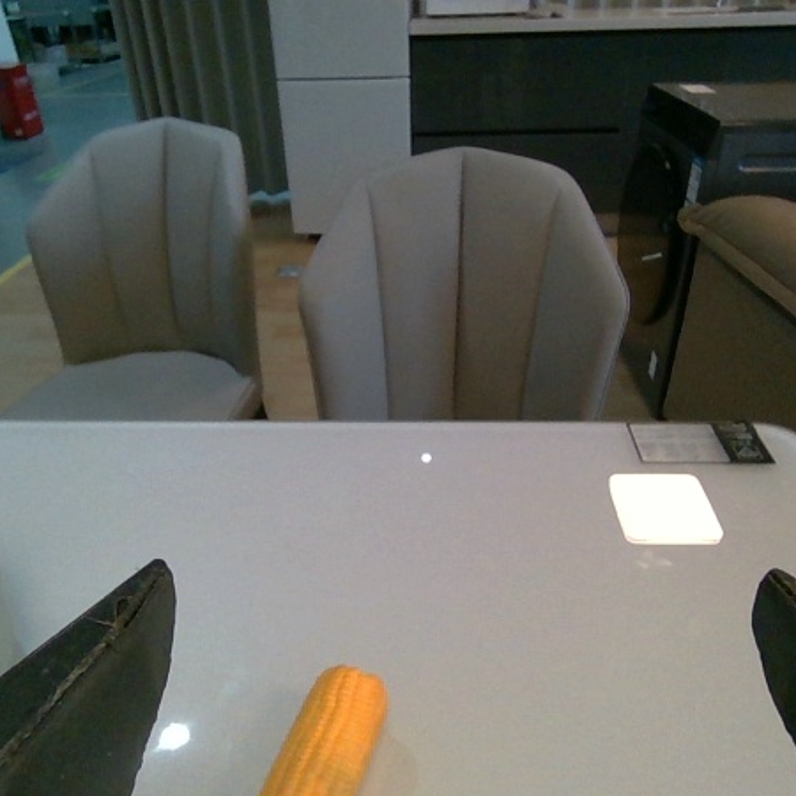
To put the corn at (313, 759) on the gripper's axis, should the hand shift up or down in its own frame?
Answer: down
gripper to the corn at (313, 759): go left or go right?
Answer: left
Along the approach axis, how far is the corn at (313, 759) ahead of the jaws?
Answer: approx. 0.167 m
